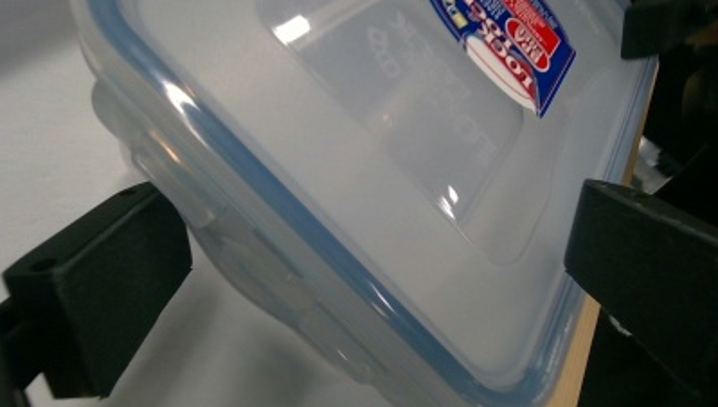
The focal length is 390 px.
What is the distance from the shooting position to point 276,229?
0.069m

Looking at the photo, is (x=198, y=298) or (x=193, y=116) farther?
(x=198, y=298)

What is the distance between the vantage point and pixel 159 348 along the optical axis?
0.114 m

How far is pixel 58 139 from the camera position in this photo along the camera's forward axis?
0.408ft

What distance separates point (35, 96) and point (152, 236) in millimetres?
93

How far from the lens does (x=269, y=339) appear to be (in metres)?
0.128

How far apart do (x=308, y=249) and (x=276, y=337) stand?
7.2cm

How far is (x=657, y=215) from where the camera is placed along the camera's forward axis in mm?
73

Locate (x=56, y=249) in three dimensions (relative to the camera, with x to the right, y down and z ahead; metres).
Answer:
(-0.048, 0.007, 0.061)

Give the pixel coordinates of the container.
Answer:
(348, 166)

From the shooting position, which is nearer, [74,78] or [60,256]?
[60,256]

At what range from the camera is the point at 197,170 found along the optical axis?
68 mm

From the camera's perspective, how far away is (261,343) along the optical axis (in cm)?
12.6

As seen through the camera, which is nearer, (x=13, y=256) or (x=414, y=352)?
(x=414, y=352)

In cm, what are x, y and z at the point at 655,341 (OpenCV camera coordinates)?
(5.5, 2.6, 7.3)

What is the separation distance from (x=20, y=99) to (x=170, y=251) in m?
0.092

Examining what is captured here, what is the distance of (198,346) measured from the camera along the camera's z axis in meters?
0.118

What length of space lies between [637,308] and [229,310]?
0.109m
